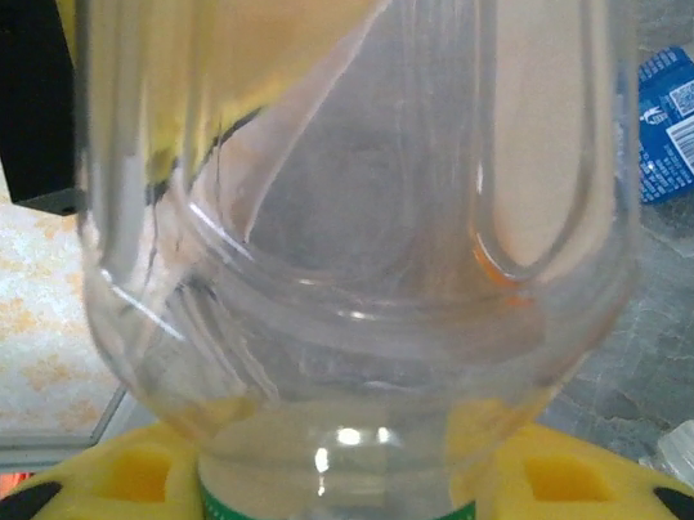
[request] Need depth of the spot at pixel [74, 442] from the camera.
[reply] 68.7cm.
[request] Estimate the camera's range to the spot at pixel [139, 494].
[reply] Approximately 6.9cm.
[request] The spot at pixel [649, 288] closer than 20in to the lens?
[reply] yes
